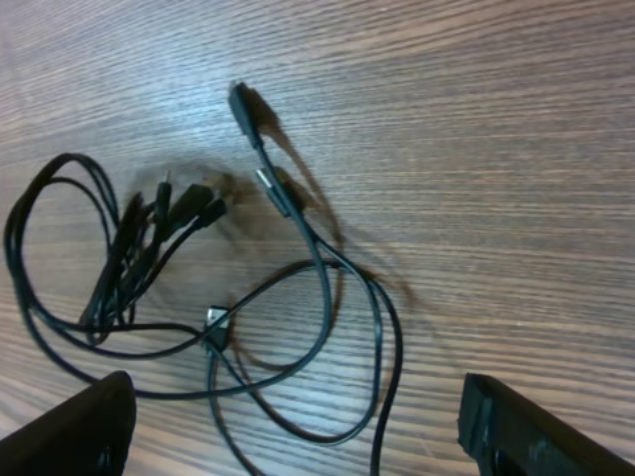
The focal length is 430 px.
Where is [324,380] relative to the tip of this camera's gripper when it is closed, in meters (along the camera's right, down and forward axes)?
(0.007, 0.043, 0.140)

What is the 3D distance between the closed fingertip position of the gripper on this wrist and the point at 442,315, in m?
0.12

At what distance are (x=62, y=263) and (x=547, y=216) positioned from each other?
0.32m

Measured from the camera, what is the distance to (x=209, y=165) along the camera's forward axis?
9.51 inches

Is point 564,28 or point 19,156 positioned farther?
point 19,156

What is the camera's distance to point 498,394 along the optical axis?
8.3 cm

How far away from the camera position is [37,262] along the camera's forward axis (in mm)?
331

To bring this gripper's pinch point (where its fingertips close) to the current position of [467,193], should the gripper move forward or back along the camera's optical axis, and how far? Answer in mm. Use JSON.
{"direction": "forward", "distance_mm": 91}

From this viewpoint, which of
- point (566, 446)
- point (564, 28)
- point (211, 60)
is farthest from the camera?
point (211, 60)

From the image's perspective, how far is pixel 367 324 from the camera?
21.8 centimetres

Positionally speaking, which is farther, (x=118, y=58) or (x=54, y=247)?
(x=54, y=247)

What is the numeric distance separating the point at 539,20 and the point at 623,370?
0.462 ft

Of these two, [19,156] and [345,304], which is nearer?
[345,304]

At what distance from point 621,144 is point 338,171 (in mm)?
113

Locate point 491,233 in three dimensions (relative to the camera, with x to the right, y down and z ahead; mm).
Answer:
(74, -2, 185)

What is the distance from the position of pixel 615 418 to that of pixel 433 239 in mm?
102

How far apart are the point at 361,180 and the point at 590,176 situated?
92 mm

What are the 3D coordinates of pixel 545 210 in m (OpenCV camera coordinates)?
(0.091, -0.011, 0.174)

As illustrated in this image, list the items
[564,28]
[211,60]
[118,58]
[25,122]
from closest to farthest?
1. [564,28]
2. [211,60]
3. [118,58]
4. [25,122]

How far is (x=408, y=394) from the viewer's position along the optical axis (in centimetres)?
21.6

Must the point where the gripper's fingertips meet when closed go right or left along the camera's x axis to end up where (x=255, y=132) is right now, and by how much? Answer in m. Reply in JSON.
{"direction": "left", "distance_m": 0.029}

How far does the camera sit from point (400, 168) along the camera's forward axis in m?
0.20

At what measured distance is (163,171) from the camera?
25.7cm

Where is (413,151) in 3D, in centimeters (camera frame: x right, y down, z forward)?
(4.3, -3.9, 19.2)

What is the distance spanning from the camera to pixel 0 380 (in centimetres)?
39.2

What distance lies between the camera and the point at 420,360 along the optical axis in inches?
8.24

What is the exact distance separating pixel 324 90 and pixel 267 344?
14.2cm
